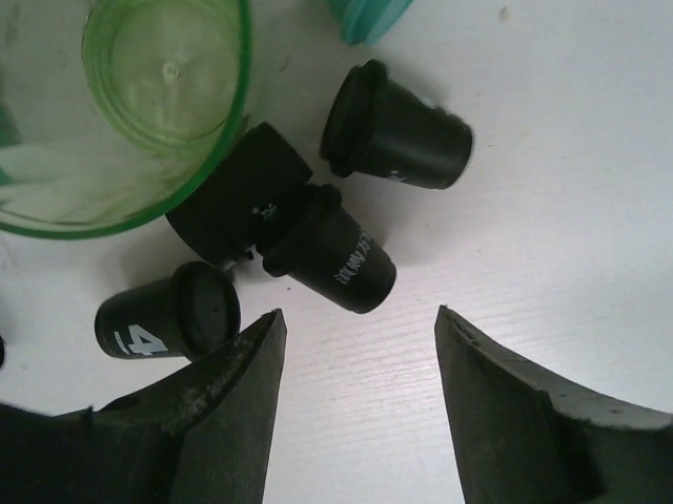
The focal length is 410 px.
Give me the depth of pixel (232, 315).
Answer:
About 6.1 inches from the camera.
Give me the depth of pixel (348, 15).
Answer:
About 4.3 inches from the camera.
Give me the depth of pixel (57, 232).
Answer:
About 6.0 inches from the camera.
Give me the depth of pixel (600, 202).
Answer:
About 6.2 inches from the camera.
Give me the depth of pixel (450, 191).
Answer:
About 6.0 inches from the camera.
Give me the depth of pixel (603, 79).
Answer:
About 5.5 inches from the camera.
